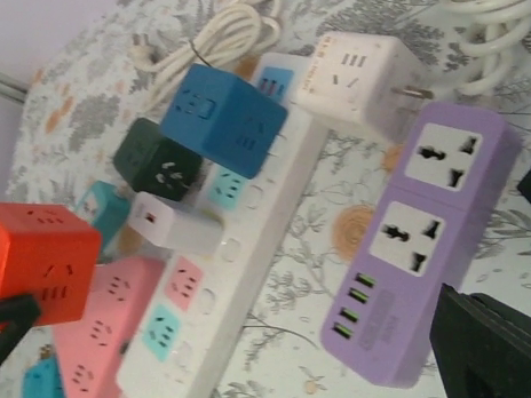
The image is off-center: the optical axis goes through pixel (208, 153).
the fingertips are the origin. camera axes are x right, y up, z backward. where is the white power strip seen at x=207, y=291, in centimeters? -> (-0.2, -6.8, -26.8)
